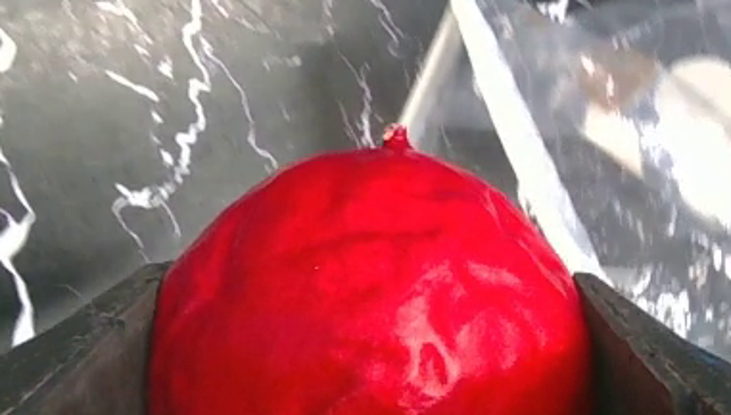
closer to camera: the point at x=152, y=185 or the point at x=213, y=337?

The point at x=213, y=337

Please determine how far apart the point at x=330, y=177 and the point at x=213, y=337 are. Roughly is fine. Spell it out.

Three centimetres

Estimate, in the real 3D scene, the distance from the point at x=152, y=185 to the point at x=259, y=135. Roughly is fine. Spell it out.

Four centimetres

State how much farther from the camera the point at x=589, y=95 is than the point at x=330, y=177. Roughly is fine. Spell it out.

Thirteen centimetres

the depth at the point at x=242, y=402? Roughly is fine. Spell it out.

Eleven centimetres

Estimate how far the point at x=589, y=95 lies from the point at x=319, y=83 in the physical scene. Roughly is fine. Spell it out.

Ten centimetres

